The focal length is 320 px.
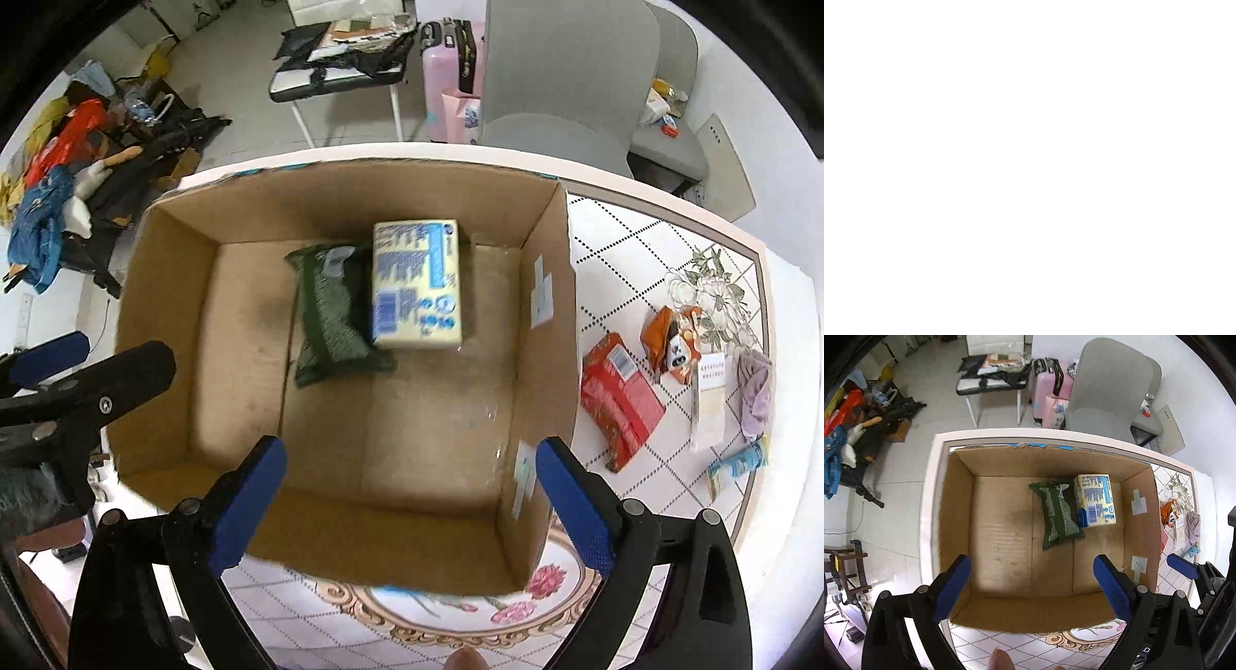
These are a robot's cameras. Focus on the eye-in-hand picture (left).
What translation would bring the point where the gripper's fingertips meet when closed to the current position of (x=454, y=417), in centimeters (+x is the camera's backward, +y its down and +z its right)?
(-11.9, 1.7, 3.5)

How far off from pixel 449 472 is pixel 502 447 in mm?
47

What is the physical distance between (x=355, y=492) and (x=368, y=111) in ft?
4.58

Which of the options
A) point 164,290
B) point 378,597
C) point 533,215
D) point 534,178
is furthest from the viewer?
point 378,597

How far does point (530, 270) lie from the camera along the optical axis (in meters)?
0.22

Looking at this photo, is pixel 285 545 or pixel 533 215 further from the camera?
pixel 533 215

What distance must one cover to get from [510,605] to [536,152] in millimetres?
777

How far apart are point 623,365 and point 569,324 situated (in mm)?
119

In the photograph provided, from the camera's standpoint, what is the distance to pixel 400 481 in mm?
246

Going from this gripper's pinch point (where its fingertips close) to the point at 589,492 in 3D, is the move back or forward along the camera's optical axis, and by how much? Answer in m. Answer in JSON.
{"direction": "back", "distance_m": 0.057}

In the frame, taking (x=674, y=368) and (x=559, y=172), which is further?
(x=559, y=172)

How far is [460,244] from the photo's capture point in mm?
257

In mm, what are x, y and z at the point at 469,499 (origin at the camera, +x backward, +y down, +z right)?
(-237, 123, 50)

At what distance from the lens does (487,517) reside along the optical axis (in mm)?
234

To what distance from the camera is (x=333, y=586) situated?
25.2cm

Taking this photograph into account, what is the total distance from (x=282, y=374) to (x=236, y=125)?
1.67 metres

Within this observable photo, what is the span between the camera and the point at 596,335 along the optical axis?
0.25 metres

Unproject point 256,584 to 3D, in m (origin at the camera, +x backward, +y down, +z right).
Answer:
(-0.259, 0.270, -0.176)

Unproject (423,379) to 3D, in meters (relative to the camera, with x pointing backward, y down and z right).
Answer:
(-0.253, 0.024, 0.011)

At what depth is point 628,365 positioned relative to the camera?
219 mm

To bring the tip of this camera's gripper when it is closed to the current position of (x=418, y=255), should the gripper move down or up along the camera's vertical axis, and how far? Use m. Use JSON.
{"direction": "up", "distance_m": 0.101}

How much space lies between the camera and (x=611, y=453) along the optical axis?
9.31 inches

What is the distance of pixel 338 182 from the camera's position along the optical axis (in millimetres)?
184

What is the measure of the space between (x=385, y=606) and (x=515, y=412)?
0.24 meters

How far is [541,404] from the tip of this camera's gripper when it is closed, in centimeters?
9.6

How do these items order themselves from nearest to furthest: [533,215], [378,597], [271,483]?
[271,483], [533,215], [378,597]

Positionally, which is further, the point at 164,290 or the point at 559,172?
the point at 559,172
